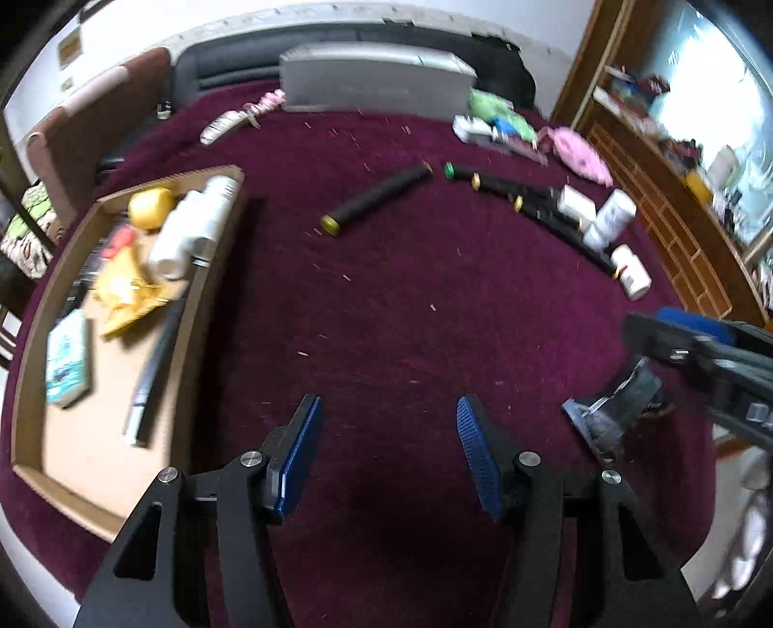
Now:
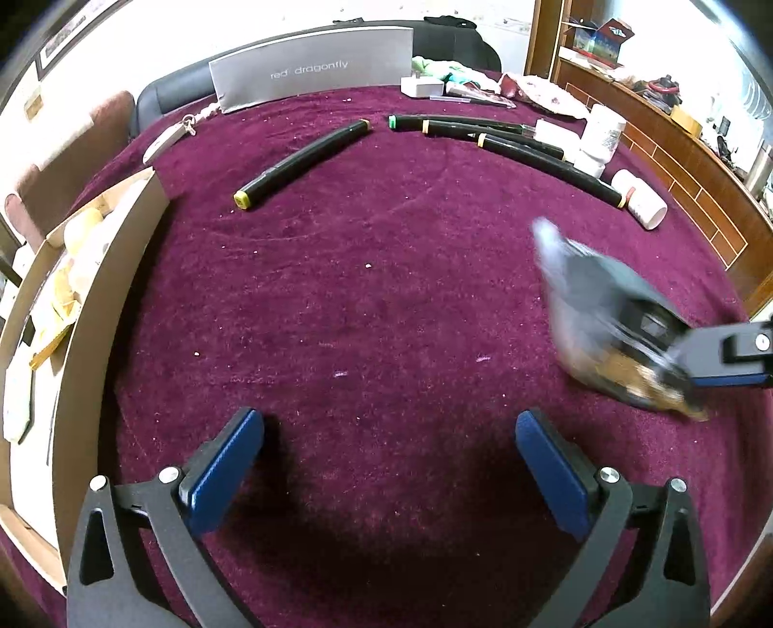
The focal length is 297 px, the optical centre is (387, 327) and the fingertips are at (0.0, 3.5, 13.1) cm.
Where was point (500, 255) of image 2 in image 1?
[520, 312]
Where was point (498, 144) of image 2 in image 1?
[530, 212]
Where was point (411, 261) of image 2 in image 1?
[461, 308]
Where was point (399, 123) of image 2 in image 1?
[455, 174]
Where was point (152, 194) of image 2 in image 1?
[242, 196]
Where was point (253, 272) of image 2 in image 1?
[345, 294]
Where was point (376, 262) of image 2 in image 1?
[437, 304]
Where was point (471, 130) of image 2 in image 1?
[510, 191]
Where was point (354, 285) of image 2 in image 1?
[423, 320]
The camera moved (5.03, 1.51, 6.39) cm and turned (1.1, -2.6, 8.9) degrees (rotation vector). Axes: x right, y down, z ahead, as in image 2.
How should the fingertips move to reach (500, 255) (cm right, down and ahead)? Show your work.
Same point in image 1: (520, 312)
Lens distortion: small
Corrected for the turn = (520, 312) rotated by (-1.1, 2.6, -8.9) degrees = (533, 296)
Shift in y = 296 − 255 = 41 px
Pixels from centre = 296 − 327 = -31 px
Depth = (focal length × move down − pixels from centre × move ahead) ÷ shift = (297 × 1.51 − (-31) × 6.39) ÷ 41 = (448.47 − (-198.09)) ÷ 41 = 646.56 ÷ 41 = 15.8 cm
Right of the camera ≈ 6.5 cm
Down from the camera ≈ -4.1 cm
From the fingertips = (right, down, depth) − fingertips = (6.5, -4.1, 15.8) − (0.0, 3.5, 13.1) = (6.5, -7.6, 2.7) cm
Between the fingers? no
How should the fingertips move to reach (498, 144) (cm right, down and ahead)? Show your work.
Same point in image 1: (530, 212)
Lens distortion: too large to triangulate
Depth by eye ≈ 21.0 cm
Right of the camera ≈ 9.7 cm
Down from the camera ≈ -16.0 cm
From the fingertips = (right, down, depth) − fingertips = (9.7, -16.0, 21.0) − (0.0, 3.5, 13.1) = (9.7, -19.5, 7.9) cm
Between the fingers? no
